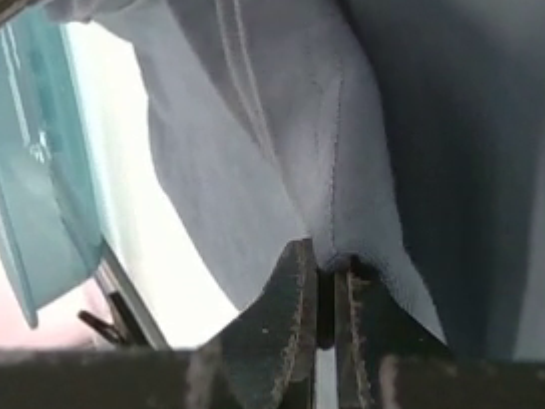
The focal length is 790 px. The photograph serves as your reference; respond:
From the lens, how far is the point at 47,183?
695 millimetres

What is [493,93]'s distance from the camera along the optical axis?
18.5 cm

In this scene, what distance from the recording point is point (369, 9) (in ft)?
0.695

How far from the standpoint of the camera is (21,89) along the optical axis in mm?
640

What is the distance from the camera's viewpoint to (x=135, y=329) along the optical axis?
72.0cm

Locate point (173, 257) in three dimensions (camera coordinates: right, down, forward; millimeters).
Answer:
(-67, 35, 540)

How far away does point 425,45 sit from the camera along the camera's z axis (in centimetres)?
19.9

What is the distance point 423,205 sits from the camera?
216 millimetres

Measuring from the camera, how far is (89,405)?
0.043 m

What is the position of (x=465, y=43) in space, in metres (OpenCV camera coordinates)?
(0.047, -0.039, 0.186)

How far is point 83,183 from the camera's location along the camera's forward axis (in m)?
0.700

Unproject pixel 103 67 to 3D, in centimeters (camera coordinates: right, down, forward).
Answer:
(-11.2, -9.1, 52.0)
